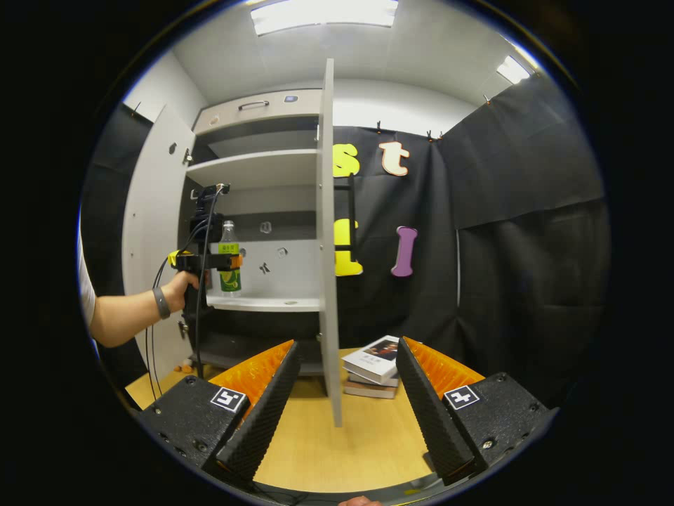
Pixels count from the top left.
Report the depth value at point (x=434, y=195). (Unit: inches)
43.3 in.

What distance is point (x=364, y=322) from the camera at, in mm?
1029 mm.

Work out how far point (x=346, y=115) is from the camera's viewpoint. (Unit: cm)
110.5 cm.

